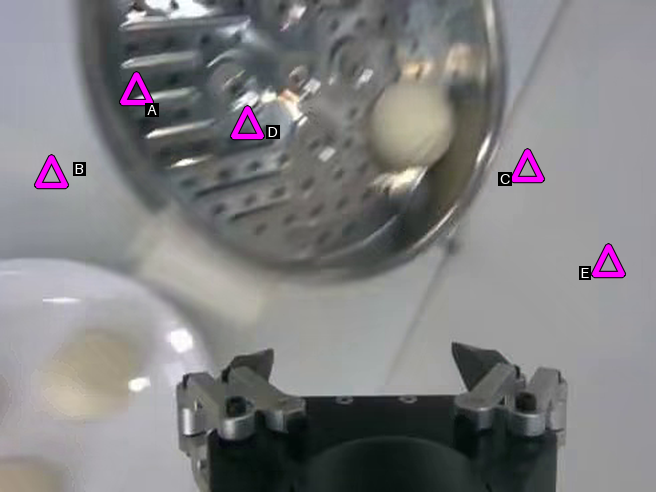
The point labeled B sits 40 centimeters from the camera.
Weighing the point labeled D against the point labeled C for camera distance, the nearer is the point labeled D.
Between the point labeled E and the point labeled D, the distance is 69 centimeters.
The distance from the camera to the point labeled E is 74 centimeters.
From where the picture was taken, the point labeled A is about 29 centimeters away.
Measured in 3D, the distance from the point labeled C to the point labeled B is 60 centimeters.
